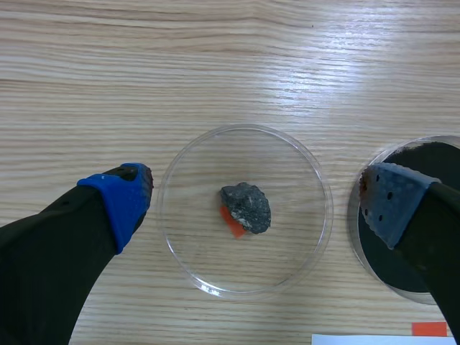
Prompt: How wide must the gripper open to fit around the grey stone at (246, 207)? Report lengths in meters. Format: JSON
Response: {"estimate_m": 0.020}

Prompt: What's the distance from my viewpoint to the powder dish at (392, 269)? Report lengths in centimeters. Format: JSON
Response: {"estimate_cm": 15.4}

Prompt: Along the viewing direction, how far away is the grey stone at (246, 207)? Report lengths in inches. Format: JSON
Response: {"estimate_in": 5.6}

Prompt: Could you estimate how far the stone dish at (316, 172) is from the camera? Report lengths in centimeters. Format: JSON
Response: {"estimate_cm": 15.5}

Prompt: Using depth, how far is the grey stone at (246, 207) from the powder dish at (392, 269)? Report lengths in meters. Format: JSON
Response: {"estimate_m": 0.089}

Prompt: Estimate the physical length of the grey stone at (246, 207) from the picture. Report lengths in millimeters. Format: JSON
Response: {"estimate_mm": 30}

